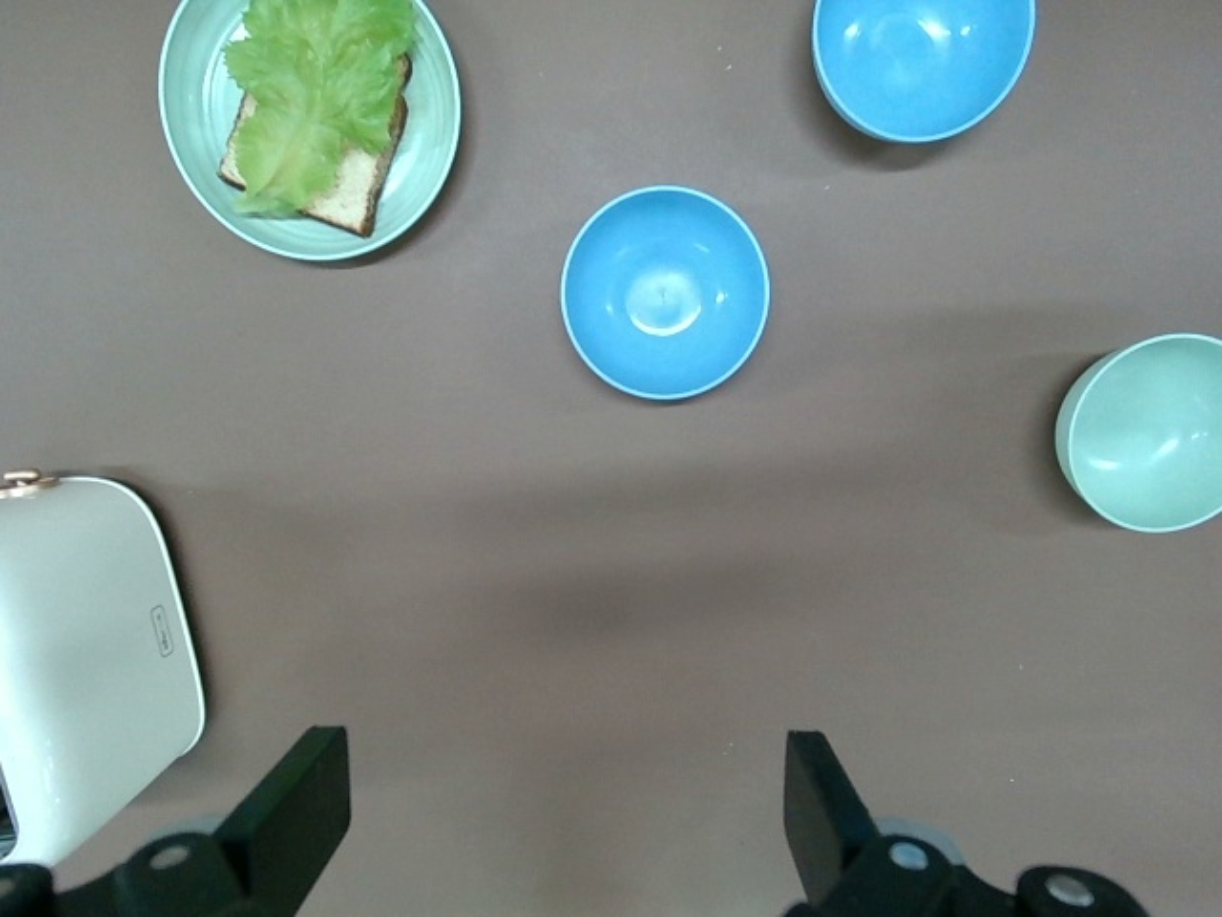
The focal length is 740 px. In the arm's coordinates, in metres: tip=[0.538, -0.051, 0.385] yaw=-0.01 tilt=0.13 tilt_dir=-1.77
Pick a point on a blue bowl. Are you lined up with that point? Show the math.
Blue bowl: at (663, 281)
Spot straight below the gripper: (615, 440)
Offset right in the picture ~ 0.035 m
Offset up in the picture ~ 0.111 m
Picture right, in the arm's axes = (cos(yaw), sin(yaw)) = (cos(-0.01), sin(-0.01)) = (1.000, -0.010)
Picture up, in the arm's axes = (-sin(yaw), cos(yaw)) = (0.010, 1.000)
Move = offset right * picture right + offset up * picture up = 0.035 * (1.000, -0.010) + 0.111 * (0.010, 1.000) = (0.036, 0.111) m
Target = tip + move = (0.538, -0.051) + (0.036, 0.111) = (0.574, 0.060) m
Distance to move = sqrt(0.036**2 + 0.111**2) = 0.117 m
Lined up (within 0.02 m)? 0.117 >= 0.02, so no
